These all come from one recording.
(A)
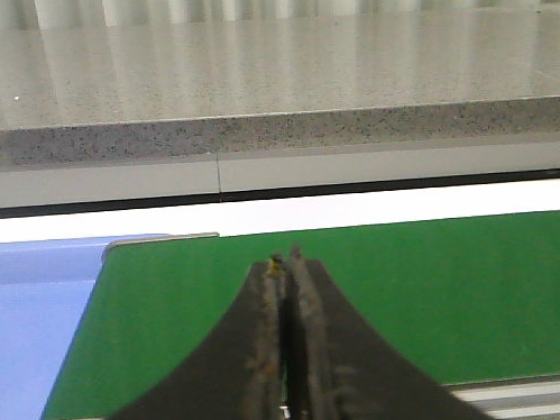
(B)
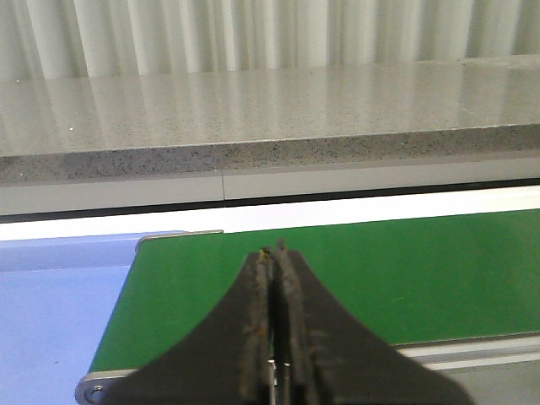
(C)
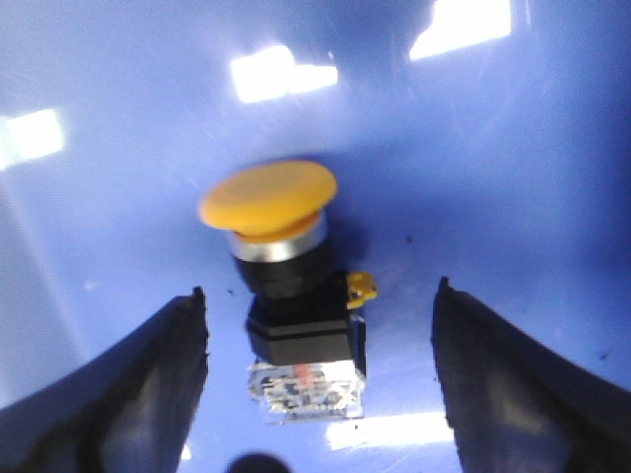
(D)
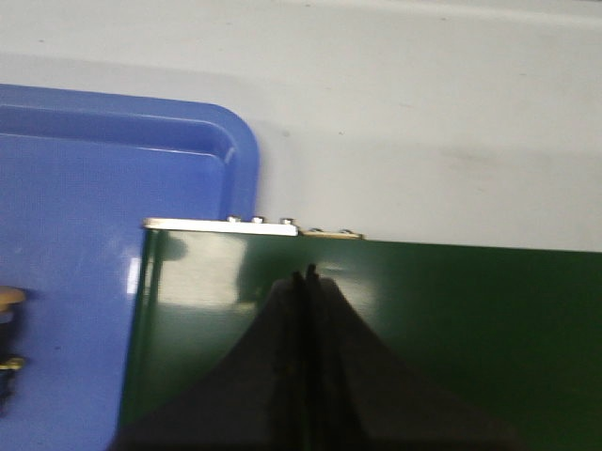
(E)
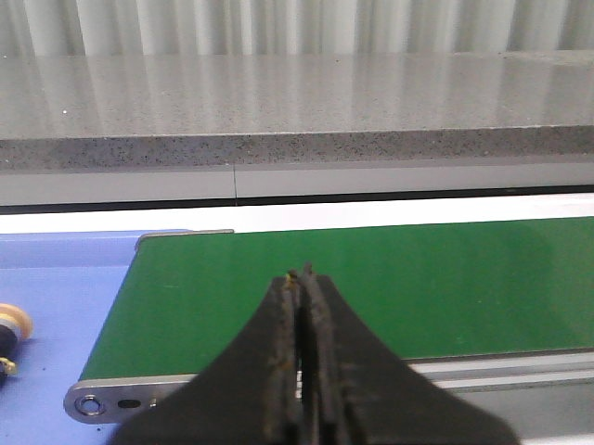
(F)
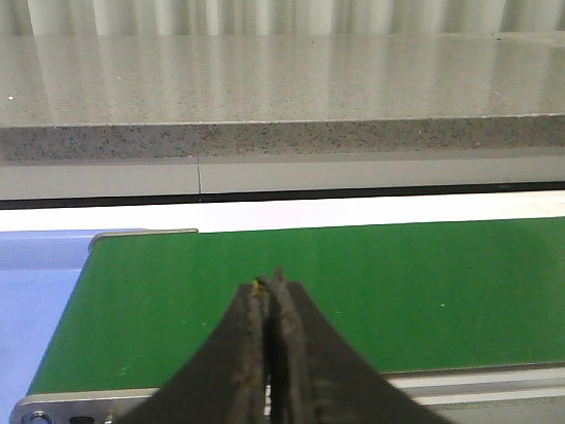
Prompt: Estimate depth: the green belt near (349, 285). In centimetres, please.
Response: I'd say 32.5 centimetres.

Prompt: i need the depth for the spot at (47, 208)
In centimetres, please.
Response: It's 54.6 centimetres away.

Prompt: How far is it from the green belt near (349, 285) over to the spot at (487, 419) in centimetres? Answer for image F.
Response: Looks like 10.5 centimetres.

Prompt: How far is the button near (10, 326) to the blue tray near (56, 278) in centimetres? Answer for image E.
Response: That's roughly 9.0 centimetres.

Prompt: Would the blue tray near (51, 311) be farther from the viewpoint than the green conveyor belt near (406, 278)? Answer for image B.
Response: yes

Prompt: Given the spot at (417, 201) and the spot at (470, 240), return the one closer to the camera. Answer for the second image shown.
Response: The spot at (470, 240) sits closer.

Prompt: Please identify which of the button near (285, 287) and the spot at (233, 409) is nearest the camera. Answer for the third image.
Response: The button near (285, 287), I think.

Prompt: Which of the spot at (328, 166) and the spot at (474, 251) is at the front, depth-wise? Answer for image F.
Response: The spot at (474, 251), it seems.

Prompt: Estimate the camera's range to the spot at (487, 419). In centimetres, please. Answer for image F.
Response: The depth is 29.3 centimetres.

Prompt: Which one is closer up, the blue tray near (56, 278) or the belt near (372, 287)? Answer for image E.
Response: It's the belt.

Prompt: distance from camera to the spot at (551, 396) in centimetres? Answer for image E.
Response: The camera is 28.8 centimetres from the spot at (551, 396).

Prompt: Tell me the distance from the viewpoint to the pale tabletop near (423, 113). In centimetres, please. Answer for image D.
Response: Approximately 29.7 centimetres.

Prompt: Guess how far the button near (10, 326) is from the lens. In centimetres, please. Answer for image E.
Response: 33.9 centimetres, roughly.

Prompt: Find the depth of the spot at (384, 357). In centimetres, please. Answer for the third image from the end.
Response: Its depth is about 7.5 centimetres.

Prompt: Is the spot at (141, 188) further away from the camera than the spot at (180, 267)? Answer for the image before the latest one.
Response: yes

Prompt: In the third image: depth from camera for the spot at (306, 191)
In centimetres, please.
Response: Around 12.3 centimetres.

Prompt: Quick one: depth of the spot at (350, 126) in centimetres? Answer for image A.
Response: The spot at (350, 126) sits about 53.9 centimetres away.

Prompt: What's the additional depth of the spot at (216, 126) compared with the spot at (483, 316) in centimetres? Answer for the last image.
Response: Looks like 21.6 centimetres.

